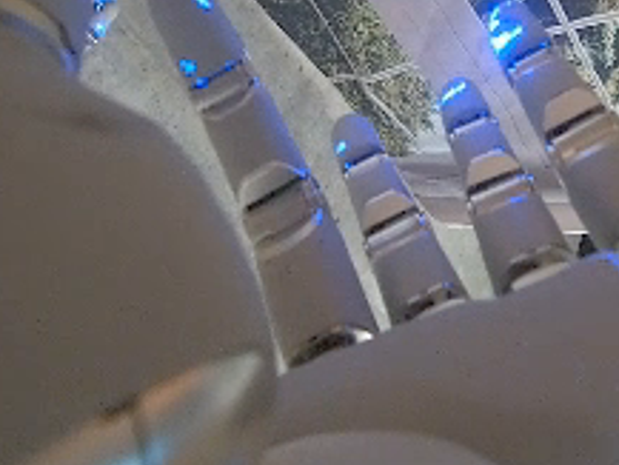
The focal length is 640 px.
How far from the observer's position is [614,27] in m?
0.689

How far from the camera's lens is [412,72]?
3.152 feet

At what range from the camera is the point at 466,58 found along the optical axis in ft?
2.850

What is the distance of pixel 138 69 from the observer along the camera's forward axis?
93.7 cm

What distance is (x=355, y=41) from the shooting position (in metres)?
0.973

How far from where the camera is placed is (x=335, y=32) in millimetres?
982
